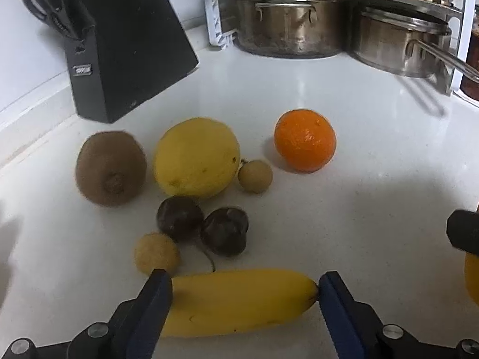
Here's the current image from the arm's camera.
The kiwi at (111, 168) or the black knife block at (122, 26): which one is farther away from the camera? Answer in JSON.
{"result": "black knife block"}
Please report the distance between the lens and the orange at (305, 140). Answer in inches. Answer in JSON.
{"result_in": 7.4}
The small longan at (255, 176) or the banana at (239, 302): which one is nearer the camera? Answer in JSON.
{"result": "banana"}
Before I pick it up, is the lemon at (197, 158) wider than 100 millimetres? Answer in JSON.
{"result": false}
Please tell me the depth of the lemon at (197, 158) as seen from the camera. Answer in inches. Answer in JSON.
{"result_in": 6.5}
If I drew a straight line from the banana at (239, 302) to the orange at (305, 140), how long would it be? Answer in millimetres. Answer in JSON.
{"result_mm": 119}
